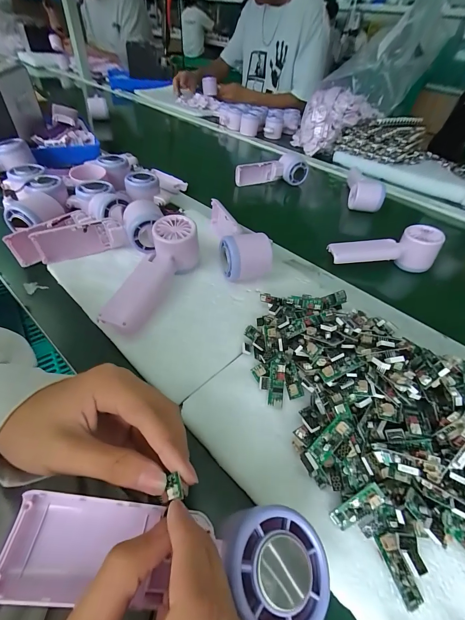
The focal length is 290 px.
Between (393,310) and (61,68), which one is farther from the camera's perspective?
(61,68)

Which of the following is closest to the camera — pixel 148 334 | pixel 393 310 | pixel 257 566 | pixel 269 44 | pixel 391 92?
pixel 257 566

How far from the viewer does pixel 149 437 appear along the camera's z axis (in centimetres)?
17.6

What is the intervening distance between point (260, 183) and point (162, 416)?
585 millimetres

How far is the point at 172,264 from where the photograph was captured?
0.346 metres

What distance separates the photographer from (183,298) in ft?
1.139

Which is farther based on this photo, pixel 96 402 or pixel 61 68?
pixel 61 68

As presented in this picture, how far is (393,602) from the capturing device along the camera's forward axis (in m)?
0.176

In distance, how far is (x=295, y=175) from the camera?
649mm

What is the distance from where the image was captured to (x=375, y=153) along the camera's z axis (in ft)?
2.331

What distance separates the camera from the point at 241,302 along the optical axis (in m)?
0.349

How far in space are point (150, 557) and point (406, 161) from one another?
0.890m

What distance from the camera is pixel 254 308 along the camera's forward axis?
341 mm

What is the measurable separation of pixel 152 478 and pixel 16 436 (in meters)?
0.089

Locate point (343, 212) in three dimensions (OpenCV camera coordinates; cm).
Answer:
(24.0, -20.9, 61.4)

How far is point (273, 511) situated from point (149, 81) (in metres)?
1.437

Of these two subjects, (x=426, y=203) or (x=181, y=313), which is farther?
(x=426, y=203)

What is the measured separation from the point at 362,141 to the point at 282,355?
69.4cm

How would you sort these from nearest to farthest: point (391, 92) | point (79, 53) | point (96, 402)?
point (96, 402)
point (391, 92)
point (79, 53)

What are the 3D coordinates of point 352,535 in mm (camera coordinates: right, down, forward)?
(83, 156, 197)

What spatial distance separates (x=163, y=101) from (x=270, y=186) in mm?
668

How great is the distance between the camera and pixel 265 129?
85.3 centimetres

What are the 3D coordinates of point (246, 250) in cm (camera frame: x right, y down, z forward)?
(1.8, -7.4, 35.5)
